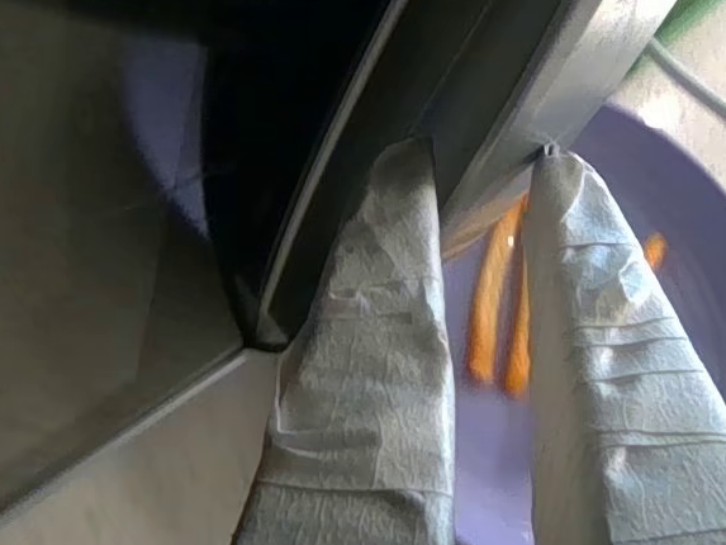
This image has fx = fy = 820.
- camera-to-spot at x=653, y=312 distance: 3.8 inches
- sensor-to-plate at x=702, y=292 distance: 12.9 inches
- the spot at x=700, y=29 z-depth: 15.6 inches
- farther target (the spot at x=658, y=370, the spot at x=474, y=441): The spot at x=474, y=441
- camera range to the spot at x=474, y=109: 4.8 inches
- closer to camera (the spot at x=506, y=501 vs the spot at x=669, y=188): The spot at x=506, y=501
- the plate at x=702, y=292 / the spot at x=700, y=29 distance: 5.9 inches
